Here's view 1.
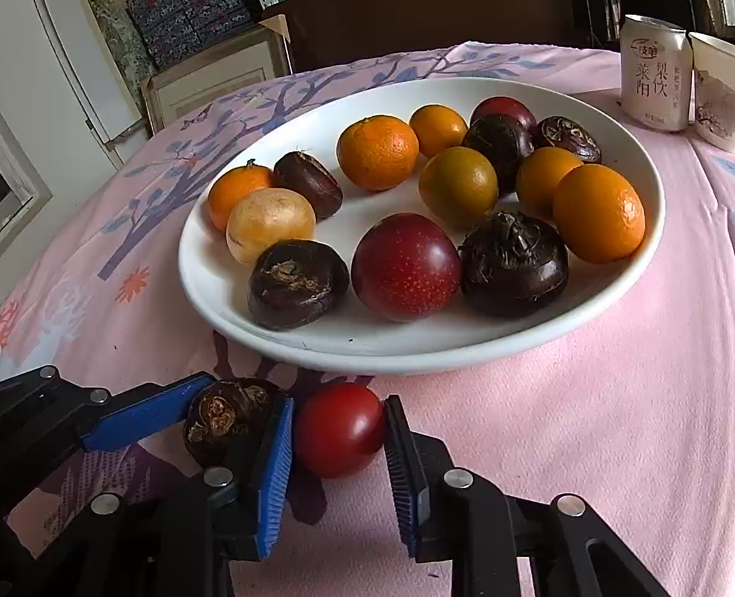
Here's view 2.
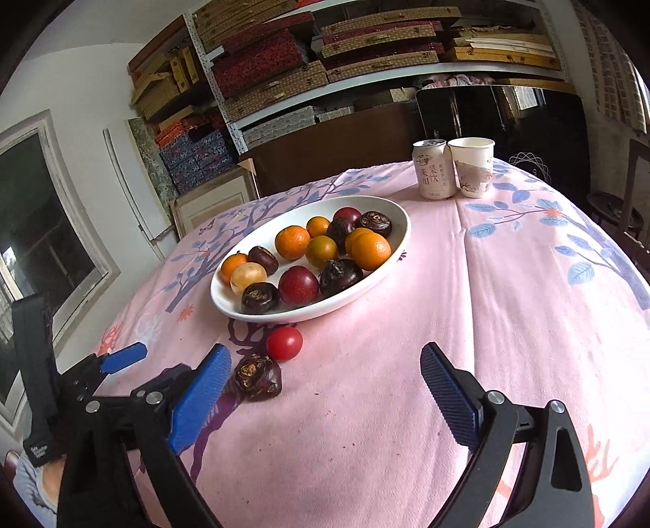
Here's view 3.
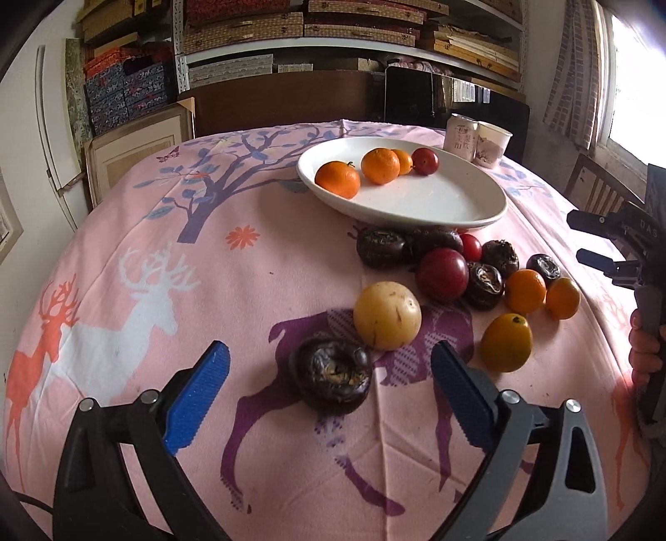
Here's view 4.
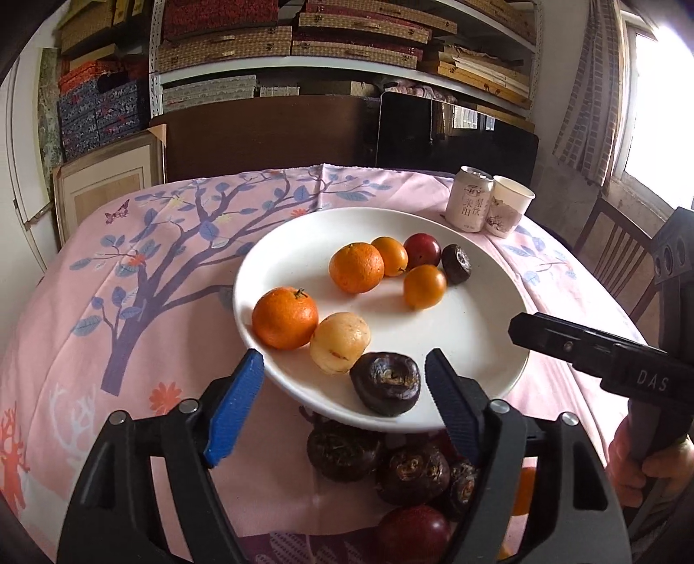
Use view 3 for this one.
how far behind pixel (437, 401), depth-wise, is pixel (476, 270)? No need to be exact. Approx. 5 cm.
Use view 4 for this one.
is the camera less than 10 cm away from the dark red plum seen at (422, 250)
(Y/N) N.
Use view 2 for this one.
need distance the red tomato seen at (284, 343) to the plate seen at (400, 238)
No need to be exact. Approx. 15 cm.
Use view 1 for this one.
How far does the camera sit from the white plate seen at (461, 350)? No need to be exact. Approx. 10 cm.
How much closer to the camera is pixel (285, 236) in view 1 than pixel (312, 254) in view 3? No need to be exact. 5 cm.
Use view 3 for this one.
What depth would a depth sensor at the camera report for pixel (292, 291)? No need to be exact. Approx. 18 cm.
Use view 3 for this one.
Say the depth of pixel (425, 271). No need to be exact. Approx. 17 cm.
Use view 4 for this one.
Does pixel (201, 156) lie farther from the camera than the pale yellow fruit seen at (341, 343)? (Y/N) Y.
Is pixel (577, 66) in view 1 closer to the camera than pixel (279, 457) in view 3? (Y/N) N.
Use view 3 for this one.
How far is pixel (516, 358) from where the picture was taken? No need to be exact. Approx. 12 cm.
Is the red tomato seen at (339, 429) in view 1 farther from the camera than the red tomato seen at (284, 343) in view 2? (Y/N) N.
